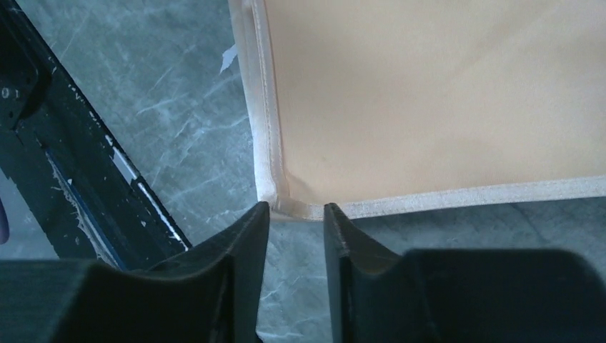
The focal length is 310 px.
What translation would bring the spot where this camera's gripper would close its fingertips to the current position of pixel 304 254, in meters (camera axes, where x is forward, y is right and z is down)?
(0.037, 0.003, 0.032)

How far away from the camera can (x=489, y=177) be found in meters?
0.146

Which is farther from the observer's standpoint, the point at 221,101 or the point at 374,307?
the point at 221,101

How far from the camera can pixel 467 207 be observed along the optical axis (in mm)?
151

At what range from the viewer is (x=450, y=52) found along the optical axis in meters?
0.152

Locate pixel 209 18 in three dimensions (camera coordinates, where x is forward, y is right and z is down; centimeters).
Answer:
(20.9, -6.7, -10.3)

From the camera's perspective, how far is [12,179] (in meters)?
0.295

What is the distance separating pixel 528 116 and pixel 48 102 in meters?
0.362

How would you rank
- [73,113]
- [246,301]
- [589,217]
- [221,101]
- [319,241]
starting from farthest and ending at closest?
[73,113] → [221,101] → [319,241] → [589,217] → [246,301]

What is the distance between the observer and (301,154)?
7.24 inches

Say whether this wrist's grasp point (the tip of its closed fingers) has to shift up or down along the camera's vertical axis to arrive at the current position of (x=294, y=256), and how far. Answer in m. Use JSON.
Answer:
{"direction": "down", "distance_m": 0.034}

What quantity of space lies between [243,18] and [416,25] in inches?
4.09

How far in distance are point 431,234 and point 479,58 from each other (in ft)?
0.292

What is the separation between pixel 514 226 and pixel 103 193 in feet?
0.932

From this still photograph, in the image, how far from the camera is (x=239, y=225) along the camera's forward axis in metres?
0.112

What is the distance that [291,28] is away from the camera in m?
0.182

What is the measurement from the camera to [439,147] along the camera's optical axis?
0.503 ft

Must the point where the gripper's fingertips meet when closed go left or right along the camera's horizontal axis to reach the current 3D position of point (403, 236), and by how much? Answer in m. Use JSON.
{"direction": "right", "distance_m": 0.056}

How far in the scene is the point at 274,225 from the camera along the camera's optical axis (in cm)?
19.3

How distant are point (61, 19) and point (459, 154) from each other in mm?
337

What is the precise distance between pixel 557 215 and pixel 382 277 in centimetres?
13.9

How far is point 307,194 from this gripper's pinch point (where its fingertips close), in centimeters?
3.2

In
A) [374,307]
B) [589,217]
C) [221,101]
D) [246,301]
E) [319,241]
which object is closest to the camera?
[374,307]

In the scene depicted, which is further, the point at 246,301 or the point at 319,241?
the point at 319,241

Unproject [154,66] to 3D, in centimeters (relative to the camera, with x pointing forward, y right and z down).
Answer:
(22.9, -11.5, -7.7)

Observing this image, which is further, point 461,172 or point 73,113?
point 73,113

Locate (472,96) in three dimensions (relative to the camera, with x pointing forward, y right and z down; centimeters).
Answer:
(14.8, 7.9, -3.6)
